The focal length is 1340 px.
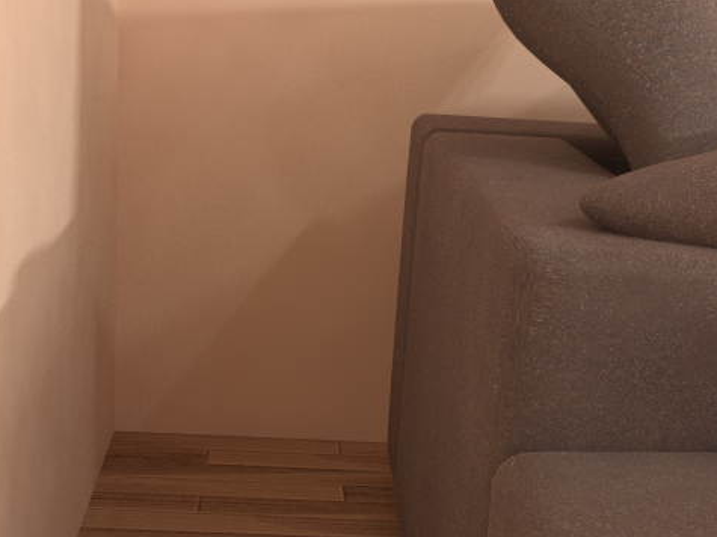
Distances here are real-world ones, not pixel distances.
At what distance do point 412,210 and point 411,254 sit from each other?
8 centimetres

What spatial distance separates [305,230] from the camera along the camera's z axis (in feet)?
9.38

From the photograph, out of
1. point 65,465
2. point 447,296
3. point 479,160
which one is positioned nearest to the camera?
point 447,296

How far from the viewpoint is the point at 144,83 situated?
109 inches

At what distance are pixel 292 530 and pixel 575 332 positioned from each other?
1.19 meters

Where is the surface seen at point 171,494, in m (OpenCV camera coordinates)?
(-0.37, 0.45, 2.61)

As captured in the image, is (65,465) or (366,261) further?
(366,261)

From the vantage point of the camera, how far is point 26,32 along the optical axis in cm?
176

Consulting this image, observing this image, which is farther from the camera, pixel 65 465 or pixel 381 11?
pixel 381 11

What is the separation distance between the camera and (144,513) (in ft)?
8.24

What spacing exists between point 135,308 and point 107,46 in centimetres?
59

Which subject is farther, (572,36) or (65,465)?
(65,465)

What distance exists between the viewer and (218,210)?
2.84 meters

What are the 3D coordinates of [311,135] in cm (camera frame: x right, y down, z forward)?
(-10, -28, 281)

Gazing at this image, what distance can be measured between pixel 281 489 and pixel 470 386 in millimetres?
1127

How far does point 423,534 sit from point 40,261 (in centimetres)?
69

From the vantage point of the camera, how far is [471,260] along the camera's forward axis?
5.51 ft

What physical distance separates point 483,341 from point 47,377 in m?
0.77

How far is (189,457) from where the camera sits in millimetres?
2808

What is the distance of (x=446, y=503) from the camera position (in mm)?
1773

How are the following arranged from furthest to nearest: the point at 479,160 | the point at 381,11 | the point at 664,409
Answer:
the point at 381,11, the point at 479,160, the point at 664,409

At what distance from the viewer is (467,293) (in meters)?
1.70

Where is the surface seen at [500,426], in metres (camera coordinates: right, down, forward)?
(0.16, 0.17, 1.46)
